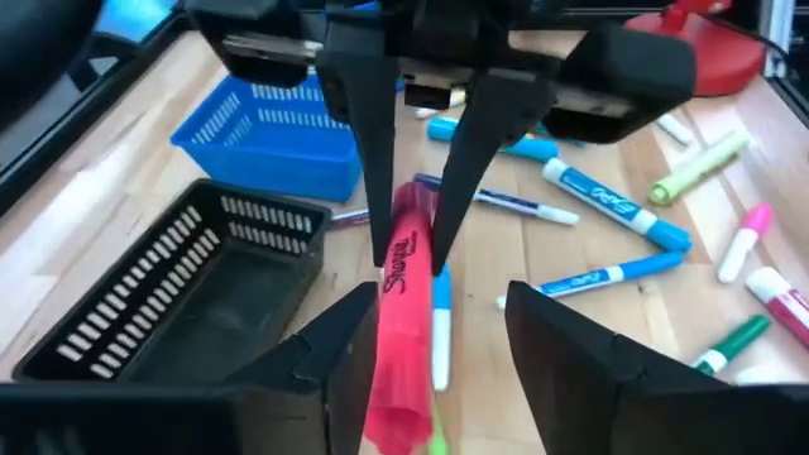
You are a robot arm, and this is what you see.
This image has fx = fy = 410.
Seen from the wrist camera, the green marker at <723, 353> is offset from the fingertips by 7.0 inches to the right.
The side of the gripper that the light-blue marker at <664, 234> is on is the right.
The off-center distance of the light blue marker at <535, 149> from the gripper centerline is 4.0 inches to the right.
